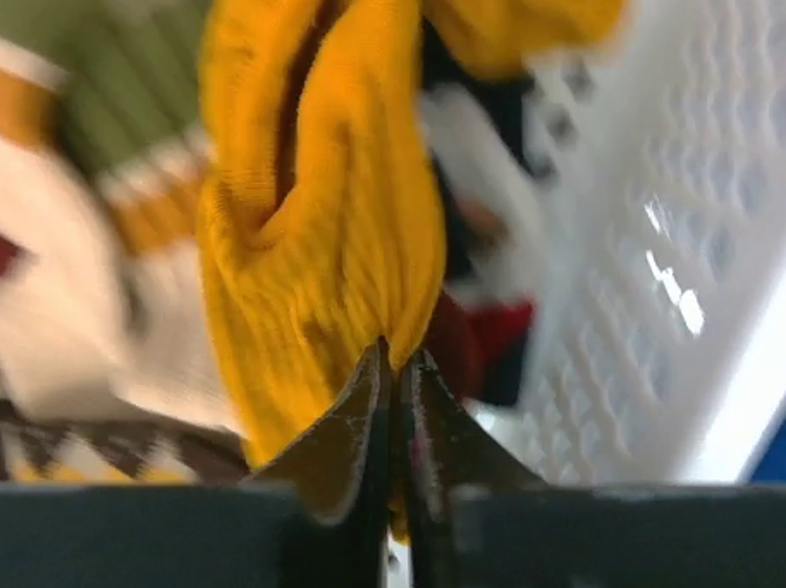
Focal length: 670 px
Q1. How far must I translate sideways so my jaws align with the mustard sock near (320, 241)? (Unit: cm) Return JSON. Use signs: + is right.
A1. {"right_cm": -1.5}

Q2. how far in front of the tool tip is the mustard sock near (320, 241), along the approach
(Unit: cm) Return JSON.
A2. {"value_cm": 0.9}

